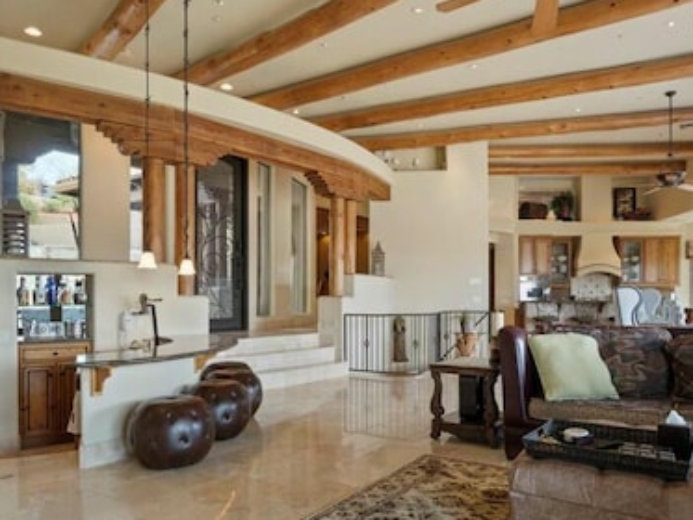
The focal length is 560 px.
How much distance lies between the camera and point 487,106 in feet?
26.1

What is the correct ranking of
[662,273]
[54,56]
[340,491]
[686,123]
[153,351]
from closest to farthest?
[340,491], [153,351], [54,56], [686,123], [662,273]

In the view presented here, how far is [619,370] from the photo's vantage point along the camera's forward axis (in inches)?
157

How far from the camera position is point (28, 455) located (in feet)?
14.5

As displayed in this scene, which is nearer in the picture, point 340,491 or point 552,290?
point 340,491

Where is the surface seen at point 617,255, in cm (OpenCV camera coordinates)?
(598, -8, 1199)

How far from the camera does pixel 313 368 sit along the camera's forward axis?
25.3ft

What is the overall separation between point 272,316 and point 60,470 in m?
6.05

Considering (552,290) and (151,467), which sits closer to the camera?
(151,467)

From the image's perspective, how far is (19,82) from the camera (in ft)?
18.1

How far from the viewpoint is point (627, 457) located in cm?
233

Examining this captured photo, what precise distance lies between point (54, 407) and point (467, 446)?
4.03m

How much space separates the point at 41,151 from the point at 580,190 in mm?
10649

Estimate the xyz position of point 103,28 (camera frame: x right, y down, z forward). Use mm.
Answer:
(-2529, -2397, 6140)

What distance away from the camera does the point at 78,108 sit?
582cm

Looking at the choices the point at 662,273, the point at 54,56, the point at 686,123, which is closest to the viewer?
the point at 54,56

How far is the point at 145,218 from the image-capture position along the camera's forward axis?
20.5ft

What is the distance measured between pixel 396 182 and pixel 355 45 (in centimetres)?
395

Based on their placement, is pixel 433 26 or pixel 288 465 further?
pixel 433 26

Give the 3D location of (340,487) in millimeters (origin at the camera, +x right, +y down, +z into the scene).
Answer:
(-31, 1455, 3450)

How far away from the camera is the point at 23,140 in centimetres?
662

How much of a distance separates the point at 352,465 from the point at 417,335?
604 cm

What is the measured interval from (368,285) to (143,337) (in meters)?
4.09
